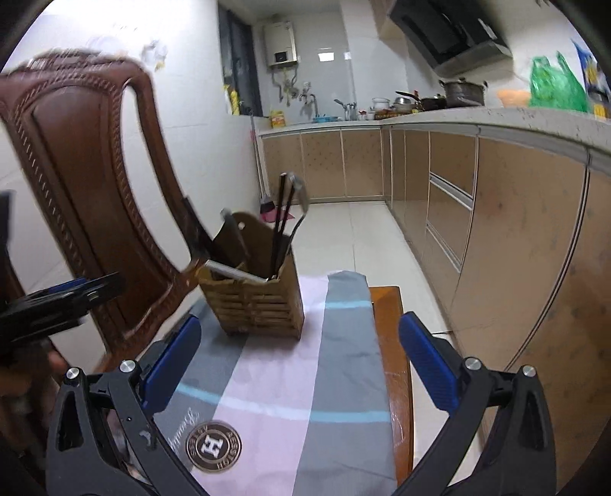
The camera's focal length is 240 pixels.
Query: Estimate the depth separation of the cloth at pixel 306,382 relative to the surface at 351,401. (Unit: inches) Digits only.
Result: 1.7
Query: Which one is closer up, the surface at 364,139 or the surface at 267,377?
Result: surface at 267,377
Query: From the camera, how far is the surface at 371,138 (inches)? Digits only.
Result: 76.1
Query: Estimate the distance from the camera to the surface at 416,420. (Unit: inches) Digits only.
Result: 19.7
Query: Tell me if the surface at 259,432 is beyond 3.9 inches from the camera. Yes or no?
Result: yes
